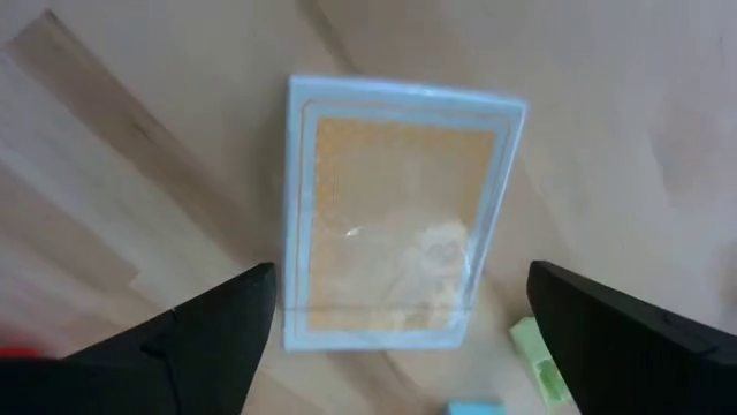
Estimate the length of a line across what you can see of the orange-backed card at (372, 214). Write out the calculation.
Real size ≈ 7.2 cm
Opposite edges: (285, 212), (498, 217)
Size in the image = √((498 - 285)² + (217 - 212)²) = 213 px
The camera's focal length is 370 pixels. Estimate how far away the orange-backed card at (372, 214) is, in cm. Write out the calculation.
Distance from the camera = focal length × real size / size in the image = 370 × 7.2 / 213 = 12.5 cm
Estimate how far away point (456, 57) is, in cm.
11.4
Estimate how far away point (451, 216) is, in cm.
12.2
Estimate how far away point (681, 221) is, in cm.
15.3
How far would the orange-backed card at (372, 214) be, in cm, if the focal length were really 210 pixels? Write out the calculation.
Distance from the camera = focal length × real size / size in the image = 210 × 7.2 / 213 = 7.1 cm
